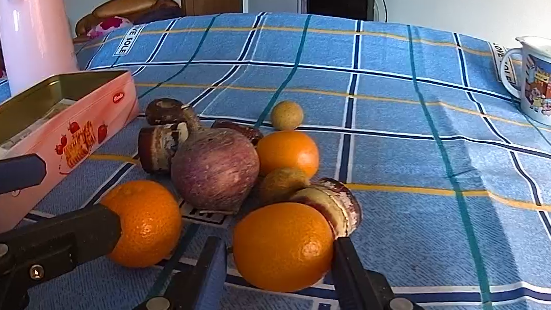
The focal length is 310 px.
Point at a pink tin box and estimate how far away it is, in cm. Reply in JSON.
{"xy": [67, 115], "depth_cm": 20.7}
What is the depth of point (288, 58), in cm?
40.7
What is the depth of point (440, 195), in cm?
18.2
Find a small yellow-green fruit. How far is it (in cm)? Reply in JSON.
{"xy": [288, 115], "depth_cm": 25.4}
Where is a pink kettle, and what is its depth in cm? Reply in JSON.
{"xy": [33, 25], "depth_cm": 33.8}
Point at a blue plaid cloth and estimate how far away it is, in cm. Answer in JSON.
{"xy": [486, 212], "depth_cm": 16.3}
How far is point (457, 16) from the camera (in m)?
1.103
